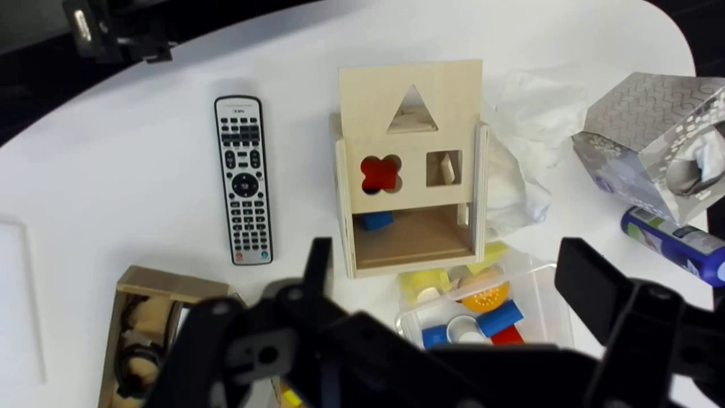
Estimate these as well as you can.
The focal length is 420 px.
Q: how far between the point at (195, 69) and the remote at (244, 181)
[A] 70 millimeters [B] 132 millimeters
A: [B]
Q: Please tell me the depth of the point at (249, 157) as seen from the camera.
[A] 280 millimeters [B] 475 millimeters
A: [B]
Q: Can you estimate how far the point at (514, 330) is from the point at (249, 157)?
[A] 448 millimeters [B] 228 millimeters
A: [A]
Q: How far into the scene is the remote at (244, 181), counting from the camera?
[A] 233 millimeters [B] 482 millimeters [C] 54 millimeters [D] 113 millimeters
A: [B]
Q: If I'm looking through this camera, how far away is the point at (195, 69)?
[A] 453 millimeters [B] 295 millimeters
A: [A]
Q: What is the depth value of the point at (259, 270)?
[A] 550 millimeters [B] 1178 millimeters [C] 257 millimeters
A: [A]
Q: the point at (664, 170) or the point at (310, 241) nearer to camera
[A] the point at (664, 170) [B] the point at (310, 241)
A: [A]
